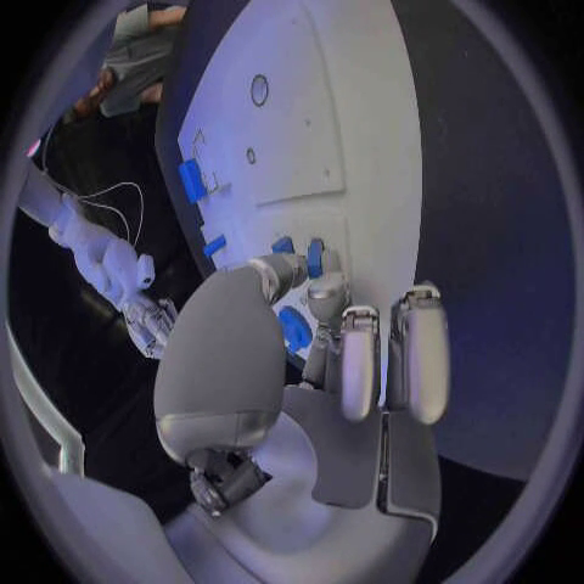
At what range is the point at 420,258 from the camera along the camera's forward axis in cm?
8.8

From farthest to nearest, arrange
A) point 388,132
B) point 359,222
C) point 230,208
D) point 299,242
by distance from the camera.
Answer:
point 230,208
point 299,242
point 359,222
point 388,132

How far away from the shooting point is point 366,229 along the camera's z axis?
0.345 feet

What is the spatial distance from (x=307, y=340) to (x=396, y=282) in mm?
141

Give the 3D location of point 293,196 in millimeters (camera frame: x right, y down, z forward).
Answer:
(-1, -63, 127)

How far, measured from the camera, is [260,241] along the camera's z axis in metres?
0.20

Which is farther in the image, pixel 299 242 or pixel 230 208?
pixel 230 208

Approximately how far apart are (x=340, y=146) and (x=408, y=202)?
0.164 feet

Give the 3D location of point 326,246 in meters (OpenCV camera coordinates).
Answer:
(0.026, -0.030, 0.131)

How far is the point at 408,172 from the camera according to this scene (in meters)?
0.07

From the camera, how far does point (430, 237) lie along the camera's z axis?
78mm

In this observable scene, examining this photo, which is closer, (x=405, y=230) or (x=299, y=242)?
(x=405, y=230)

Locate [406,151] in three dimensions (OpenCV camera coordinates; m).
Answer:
(0.061, -0.062, 0.065)

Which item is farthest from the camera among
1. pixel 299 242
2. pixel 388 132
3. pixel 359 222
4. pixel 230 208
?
pixel 230 208

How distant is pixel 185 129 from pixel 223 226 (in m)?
0.16

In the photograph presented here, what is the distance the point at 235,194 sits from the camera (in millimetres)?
185

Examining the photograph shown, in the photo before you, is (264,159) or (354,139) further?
(264,159)

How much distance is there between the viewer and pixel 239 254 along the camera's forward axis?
256 mm

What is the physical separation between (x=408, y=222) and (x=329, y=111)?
7.3 centimetres

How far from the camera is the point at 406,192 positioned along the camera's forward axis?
7.6 centimetres

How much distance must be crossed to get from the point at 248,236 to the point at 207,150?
117mm

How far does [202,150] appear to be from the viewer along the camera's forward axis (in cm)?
18.0

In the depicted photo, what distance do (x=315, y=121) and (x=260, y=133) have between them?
56mm
